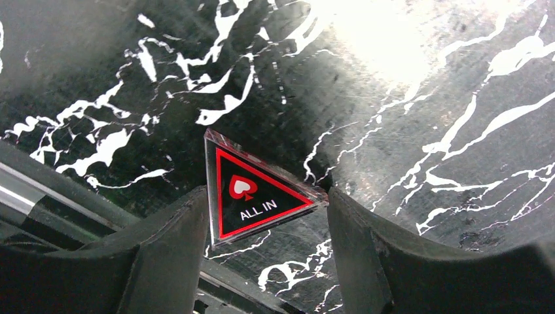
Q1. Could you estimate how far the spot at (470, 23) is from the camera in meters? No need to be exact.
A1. It's roughly 0.11 metres from the lens.

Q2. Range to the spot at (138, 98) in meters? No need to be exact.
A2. It's about 0.12 metres away.

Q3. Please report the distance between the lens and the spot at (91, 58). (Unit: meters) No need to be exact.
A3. Looks like 0.12 metres.

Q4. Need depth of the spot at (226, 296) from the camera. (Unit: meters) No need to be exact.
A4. I'd say 0.21 metres.

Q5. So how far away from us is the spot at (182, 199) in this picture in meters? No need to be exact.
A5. Looks like 0.12 metres.

